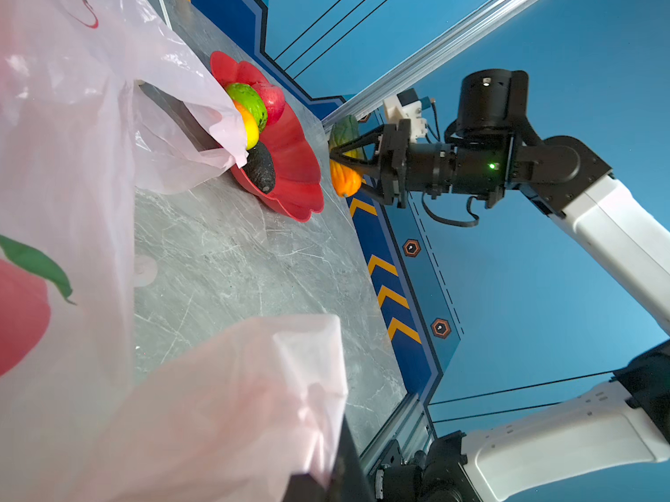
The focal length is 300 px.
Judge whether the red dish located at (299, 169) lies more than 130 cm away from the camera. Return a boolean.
false

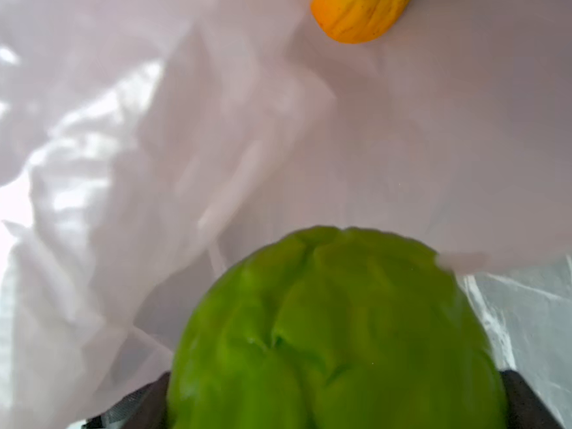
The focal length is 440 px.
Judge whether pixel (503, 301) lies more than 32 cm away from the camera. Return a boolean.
false

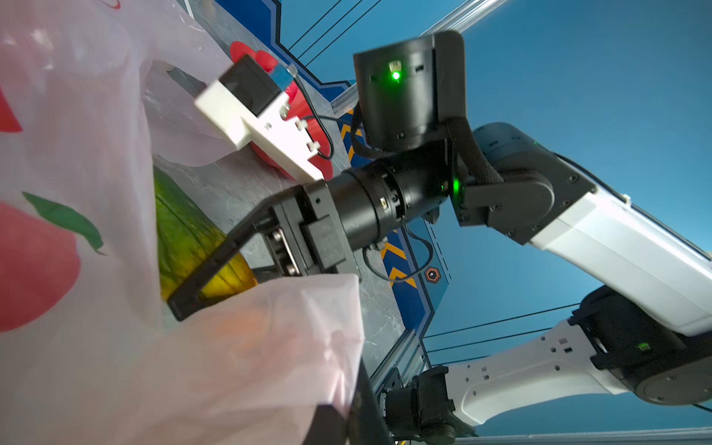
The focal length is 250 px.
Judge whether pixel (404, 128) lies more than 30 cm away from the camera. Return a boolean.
false

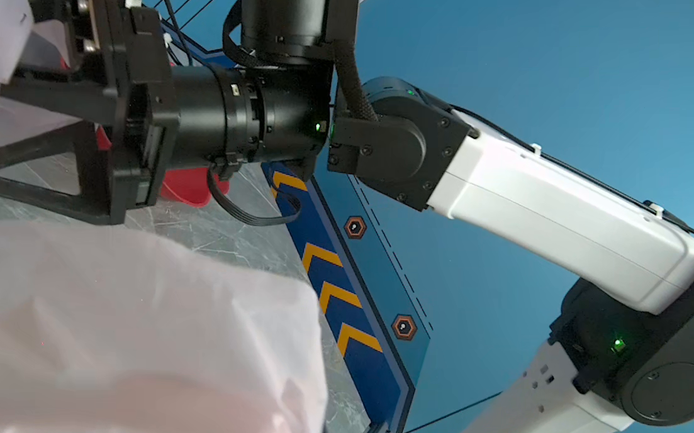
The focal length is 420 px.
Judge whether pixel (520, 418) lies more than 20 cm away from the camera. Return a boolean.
true

